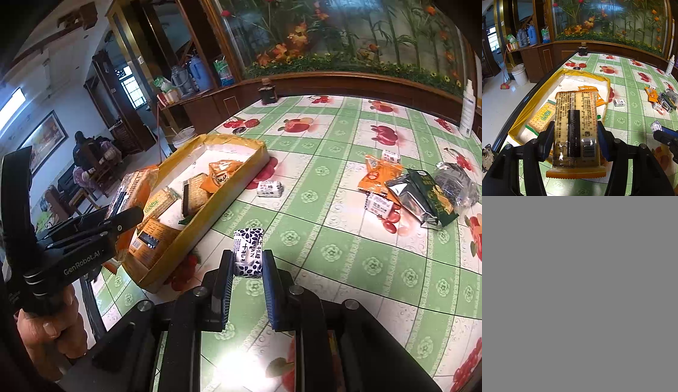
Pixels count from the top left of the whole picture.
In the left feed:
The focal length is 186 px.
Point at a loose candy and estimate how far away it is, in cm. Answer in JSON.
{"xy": [270, 188], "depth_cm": 25.3}
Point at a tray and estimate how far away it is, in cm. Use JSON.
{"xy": [241, 178], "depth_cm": 27.3}
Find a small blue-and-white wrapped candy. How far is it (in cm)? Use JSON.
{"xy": [248, 252], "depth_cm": 11.4}
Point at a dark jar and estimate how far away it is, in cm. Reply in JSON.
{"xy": [267, 93], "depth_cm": 53.6}
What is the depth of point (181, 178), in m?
0.376
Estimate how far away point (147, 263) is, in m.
0.218
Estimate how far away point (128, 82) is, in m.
3.449
